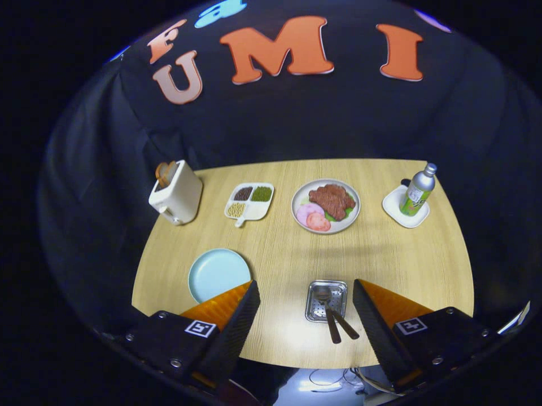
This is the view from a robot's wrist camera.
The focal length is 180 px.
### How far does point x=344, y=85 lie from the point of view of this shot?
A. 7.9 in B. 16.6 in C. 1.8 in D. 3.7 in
B. 16.6 in

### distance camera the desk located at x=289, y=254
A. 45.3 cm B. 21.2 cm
A. 45.3 cm

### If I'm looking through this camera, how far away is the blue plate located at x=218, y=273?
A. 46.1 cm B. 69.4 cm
A. 46.1 cm

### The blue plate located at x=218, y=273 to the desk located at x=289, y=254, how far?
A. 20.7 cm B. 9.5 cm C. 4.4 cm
A. 20.7 cm

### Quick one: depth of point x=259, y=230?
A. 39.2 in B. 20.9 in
B. 20.9 in

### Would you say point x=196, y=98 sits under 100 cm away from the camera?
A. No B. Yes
B. Yes

